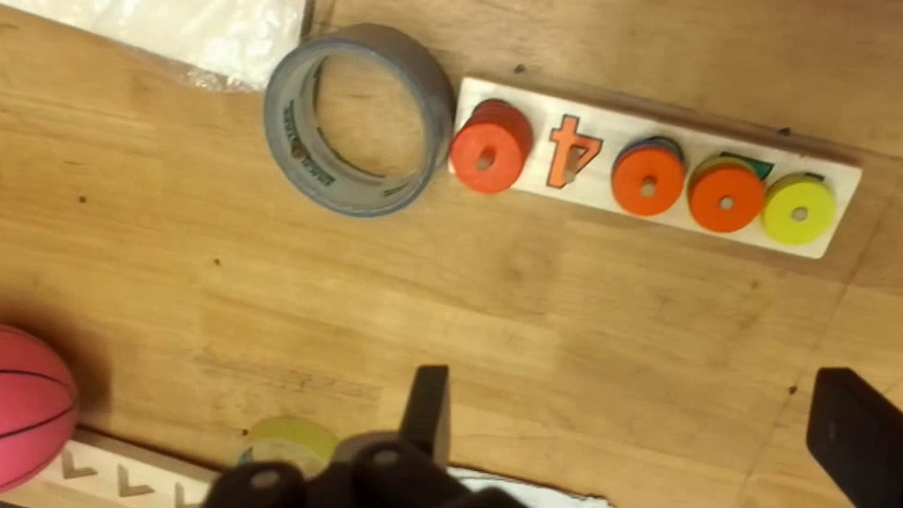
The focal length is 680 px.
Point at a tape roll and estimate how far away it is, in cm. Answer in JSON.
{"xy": [356, 192], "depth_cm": 36.9}
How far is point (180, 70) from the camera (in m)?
0.383
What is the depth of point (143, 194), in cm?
42.6
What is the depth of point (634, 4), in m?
0.336
